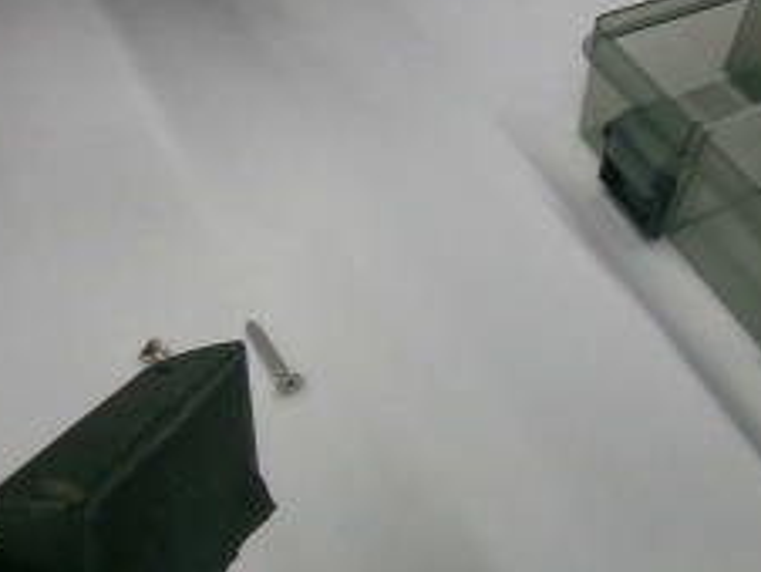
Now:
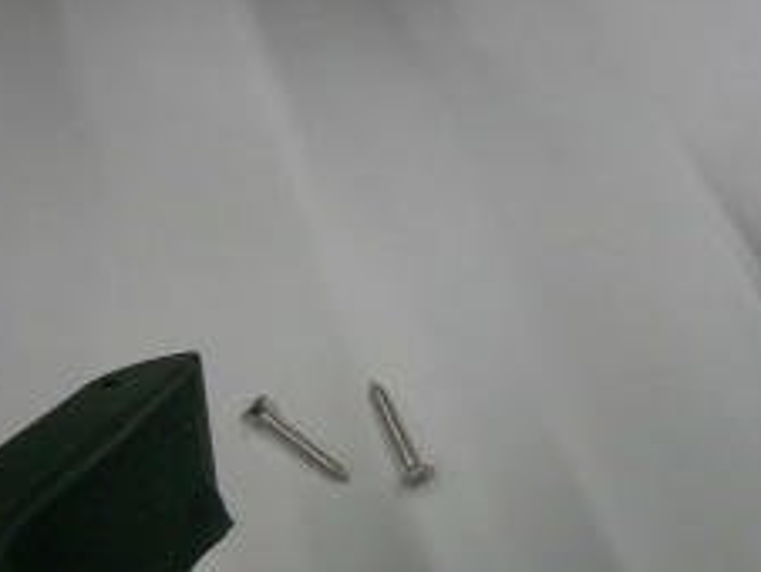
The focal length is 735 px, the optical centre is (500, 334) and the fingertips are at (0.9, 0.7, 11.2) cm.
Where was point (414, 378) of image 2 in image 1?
[281, 311]
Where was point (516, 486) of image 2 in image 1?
[372, 385]
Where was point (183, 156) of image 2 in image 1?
[77, 162]
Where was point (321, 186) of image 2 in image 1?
[196, 173]
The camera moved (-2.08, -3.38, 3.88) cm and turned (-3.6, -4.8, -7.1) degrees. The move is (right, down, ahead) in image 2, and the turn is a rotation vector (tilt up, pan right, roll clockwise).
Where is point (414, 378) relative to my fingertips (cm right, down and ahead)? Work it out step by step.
Match in image 1: (281, 311)
Lens distortion: small
Corrected for the turn = (281, 311) rotated by (3.6, 4.8, 7.1) degrees = (353, 243)
Disparity in y = 243 - 378 = -135 px
Pixels from centre = 243 - 334 = -91 px
Depth = (focal length * move down - pixels from centre * move ahead) / disparity = (735 * (-3.38) - (-91) * 3.88) / (-135) = (-2484.3 - (-353.08)) / (-135) = -2131.22 / (-135) = 15.8 cm
Right of the camera = (x - centre x) * depth / focal length = (414 - 500) * 15.8 / 735 = -1.8 cm
Down from the camera = (y - centre y) * depth / focal length = (378 - 334) * 15.8 / 735 = 0.9 cm
Offset = (right, down, depth) - fingertips = (-1.8, 0.9, 15.8) - (0.9, 0.7, 11.2) = (-2.7, 0.2, 4.6) cm
Between the fingers? no
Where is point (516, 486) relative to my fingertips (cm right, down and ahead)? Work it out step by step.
Match in image 1: (372, 385)
Lens distortion: small
Corrected for the turn = (372, 385) rotated by (3.6, 4.8, 7.1) degrees = (432, 326)
Disparity in y = 326 - 486 = -160 px
Pixels from centre = 326 - 334 = -8 px
Depth = (focal length * move down - pixels from centre * move ahead) / disparity = (735 * (-3.38) - (-8) * 3.88) / (-160) = (-2484.3 - (-31.04)) / (-160) = -2453.26 / (-160) = 15.3 cm
Right of the camera = (x - centre x) * depth / focal length = (516 - 500) * 15.3 / 735 = 0.3 cm
Down from the camera = (y - centre y) * depth / focal length = (486 - 334) * 15.3 / 735 = 3.2 cm
Offset = (right, down, depth) - fingertips = (0.3, 3.2, 15.3) - (0.9, 0.7, 11.2) = (-0.6, 2.5, 4.1) cm
Between the fingers? no
